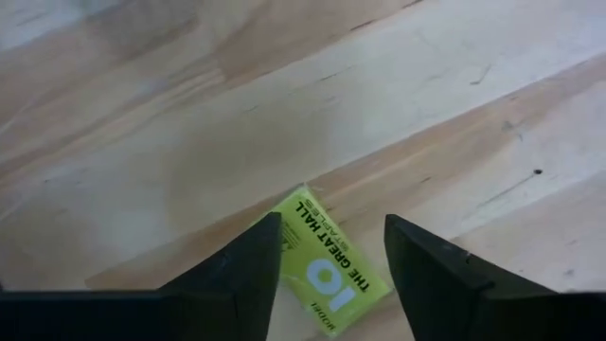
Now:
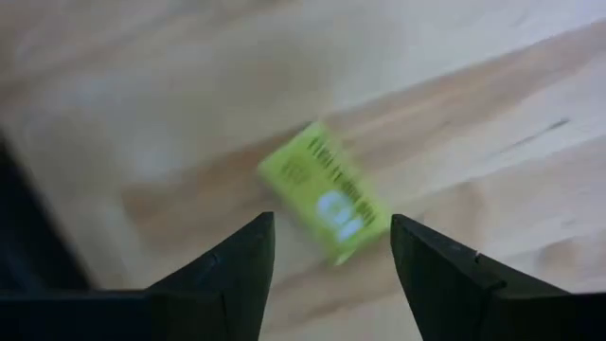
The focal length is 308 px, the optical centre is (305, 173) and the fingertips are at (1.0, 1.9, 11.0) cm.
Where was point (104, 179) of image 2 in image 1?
[76, 265]
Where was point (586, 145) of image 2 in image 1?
[568, 190]
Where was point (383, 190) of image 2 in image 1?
[373, 255]
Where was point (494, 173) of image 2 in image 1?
[485, 226]
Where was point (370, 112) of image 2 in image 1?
[353, 173]
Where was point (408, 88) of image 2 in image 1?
[388, 146]
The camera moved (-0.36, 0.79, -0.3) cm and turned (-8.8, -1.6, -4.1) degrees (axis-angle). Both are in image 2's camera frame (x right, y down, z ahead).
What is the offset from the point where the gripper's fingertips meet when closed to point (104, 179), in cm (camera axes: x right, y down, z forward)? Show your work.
In image 1: (76, 265)
Lens distortion: small
With the camera's turn undone = (76, 265) rotated by (8.8, 1.6, 4.1) degrees = (91, 199)
Parallax in y = 199 - 179 = 20 px
Pixels from centre = 199 - 173 = 26 px
Depth = (focal length · move down - pixels from centre · move ahead) / parallax = (308 · 0.79 - 26 · (-0.3)) / 20 = (243.32 - (-7.8)) / 20 = 251.12 / 20 = 12.6 cm
Right of the camera = (x - centre x) · depth / focal length = (104 - 305) · 12.6 / 308 = -8.2 cm
Down from the camera = (y - centre y) · depth / focal length = (179 - 173) · 12.6 / 308 = 0.2 cm
Offset = (right, down, depth) - fingertips = (-8.2, 0.2, 12.6) - (1.0, 1.9, 11.0) = (-9.2, -1.7, 1.6) cm
Would closing now pinch that exact spot? no
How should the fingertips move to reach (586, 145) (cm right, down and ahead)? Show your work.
In image 1: (568, 190)
Lens distortion: small
With the camera's turn undone = (568, 190) rotated by (8.8, 1.6, 4.1) degrees = (583, 162)
Parallax in y = 162 - 145 = 17 px
Pixels from centre = 162 - 173 = -11 px
Depth = (focal length · move down - pixels from centre · move ahead) / parallax = (308 · 0.79 - (-11) · (-0.3)) / 17 = (243.32 - 3.3) / 17 = 240.02 / 17 = 14.1 cm
Right of the camera ≈ 13.1 cm
Down from the camera ≈ -1.3 cm
Offset = (right, down, depth) - fingertips = (13.1, -1.3, 14.1) - (1.0, 1.9, 11.0) = (12.1, -3.2, 3.1) cm
Would closing now pinch that exact spot? no
